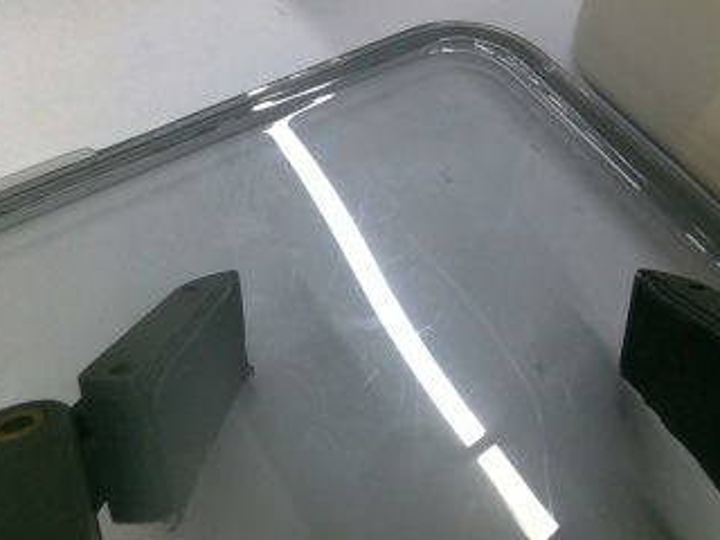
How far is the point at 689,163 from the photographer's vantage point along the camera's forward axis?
120 mm

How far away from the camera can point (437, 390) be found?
10.2cm

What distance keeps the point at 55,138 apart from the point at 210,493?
10.9cm

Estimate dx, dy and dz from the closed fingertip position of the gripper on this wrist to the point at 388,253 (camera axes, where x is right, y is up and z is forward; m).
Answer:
(-0.009, 0.010, 0.007)

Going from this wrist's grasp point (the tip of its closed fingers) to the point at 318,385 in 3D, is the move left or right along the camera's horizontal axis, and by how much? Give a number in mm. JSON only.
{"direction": "left", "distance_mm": 25}

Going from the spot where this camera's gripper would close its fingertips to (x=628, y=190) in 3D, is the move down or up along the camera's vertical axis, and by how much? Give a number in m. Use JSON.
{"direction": "up", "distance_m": 0.027}

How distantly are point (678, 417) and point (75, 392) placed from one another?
4.42 inches

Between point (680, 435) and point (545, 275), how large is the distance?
47mm

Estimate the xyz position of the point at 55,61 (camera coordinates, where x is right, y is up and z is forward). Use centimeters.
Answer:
(-9.5, 6.5, 15.9)

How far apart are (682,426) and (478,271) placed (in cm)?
5.3

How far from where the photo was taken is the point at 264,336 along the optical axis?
0.109m

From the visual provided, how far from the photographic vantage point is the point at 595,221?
0.393 ft

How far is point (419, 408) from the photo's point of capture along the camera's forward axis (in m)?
0.100

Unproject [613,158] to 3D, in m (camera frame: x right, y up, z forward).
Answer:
(0.069, 0.030, 0.128)

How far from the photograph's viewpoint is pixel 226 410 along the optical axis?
79 mm

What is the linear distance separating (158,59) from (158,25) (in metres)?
0.017

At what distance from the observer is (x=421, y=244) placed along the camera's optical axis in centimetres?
11.9

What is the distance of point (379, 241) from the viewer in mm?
120

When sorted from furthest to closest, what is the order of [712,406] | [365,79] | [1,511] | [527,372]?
[365,79]
[527,372]
[712,406]
[1,511]

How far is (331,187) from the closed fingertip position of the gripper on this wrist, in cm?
4.0

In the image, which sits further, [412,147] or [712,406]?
[412,147]

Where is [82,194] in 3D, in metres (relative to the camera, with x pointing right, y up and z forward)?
(-0.071, 0.019, 0.129)

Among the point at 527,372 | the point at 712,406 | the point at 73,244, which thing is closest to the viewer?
the point at 712,406

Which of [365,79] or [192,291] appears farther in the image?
[365,79]

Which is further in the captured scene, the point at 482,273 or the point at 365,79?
the point at 365,79

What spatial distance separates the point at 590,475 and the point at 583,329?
0.101ft

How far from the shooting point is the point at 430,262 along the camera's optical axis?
117 mm
